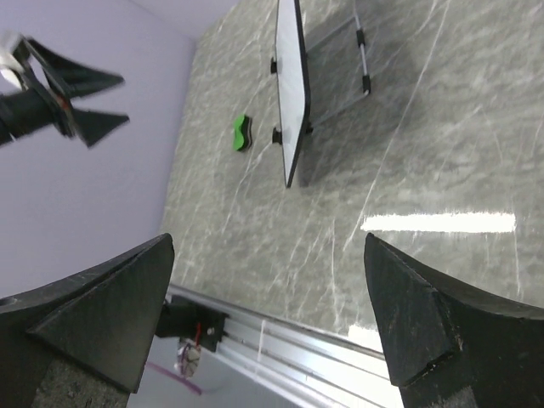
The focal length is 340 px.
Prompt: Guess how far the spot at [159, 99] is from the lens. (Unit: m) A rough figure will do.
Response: 0.93 metres

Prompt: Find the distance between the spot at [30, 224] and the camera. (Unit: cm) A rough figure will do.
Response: 72 centimetres

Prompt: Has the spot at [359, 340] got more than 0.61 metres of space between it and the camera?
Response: Nope

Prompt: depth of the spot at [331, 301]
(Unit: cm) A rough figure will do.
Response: 43 centimetres

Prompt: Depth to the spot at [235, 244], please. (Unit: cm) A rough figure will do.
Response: 62 centimetres

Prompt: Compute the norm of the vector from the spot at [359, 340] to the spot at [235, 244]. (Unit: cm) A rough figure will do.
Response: 30 centimetres

